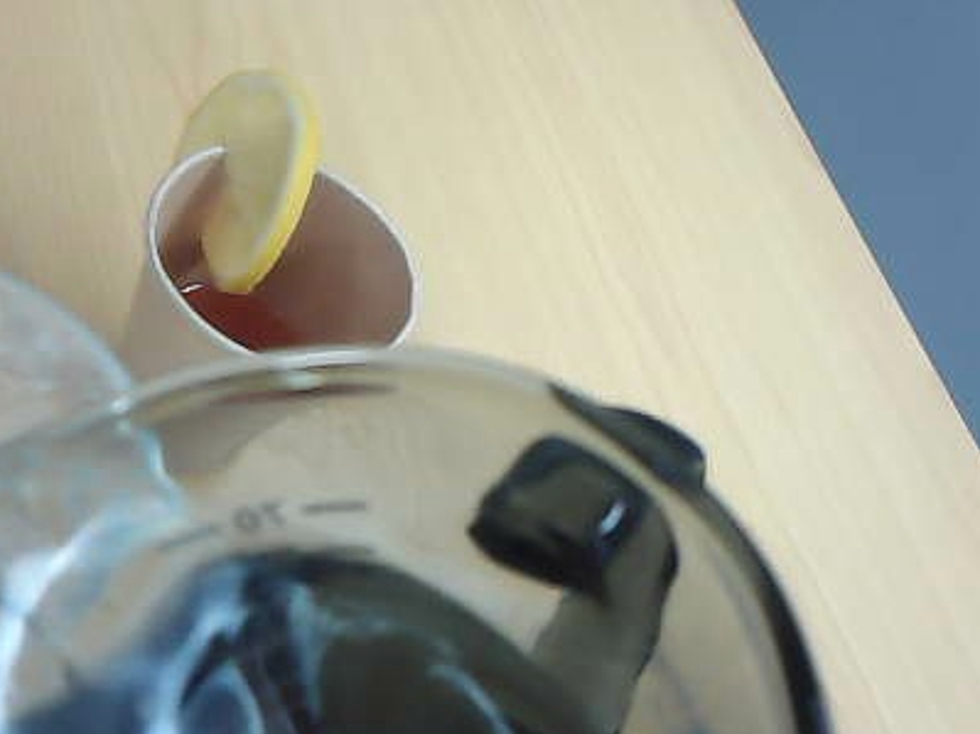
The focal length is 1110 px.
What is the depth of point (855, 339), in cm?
59.4
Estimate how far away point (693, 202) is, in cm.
58.7
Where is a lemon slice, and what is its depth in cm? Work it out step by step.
Position in the image: (256, 116)
Edges: (249, 72), (249, 290)
Span in pixels = 290 - 72 = 218 px
Actual span ≈ 6.3 cm
Distance = focal length × actual span / span in pixels = 1110 × 6.3 / 218 = 32.1 cm
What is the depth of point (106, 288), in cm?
38.2
